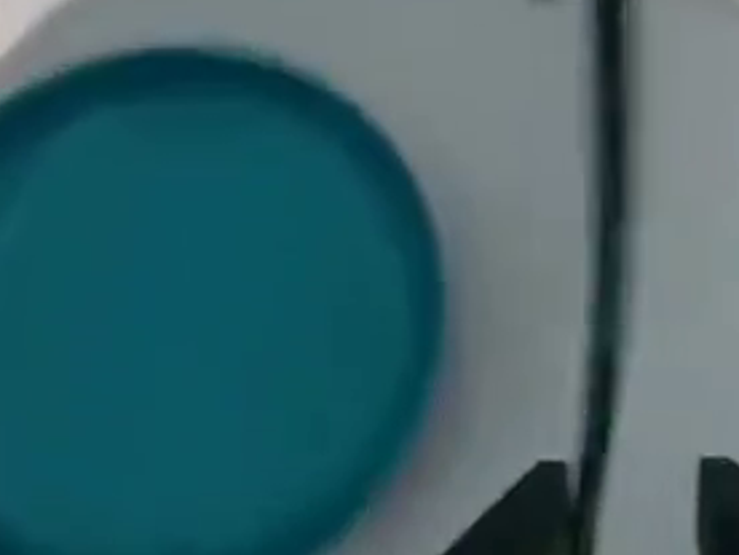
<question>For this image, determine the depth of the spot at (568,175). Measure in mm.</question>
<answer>321 millimeters, roughly.</answer>
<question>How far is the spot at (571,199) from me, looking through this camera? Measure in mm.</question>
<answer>I'd say 318 millimeters.</answer>
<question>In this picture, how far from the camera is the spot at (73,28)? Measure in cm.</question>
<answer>It's about 39 centimeters away.</answer>
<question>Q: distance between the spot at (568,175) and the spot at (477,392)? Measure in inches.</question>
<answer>About 3 inches apart.</answer>
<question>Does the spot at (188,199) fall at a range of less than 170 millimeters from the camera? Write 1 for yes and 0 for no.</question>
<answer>0</answer>
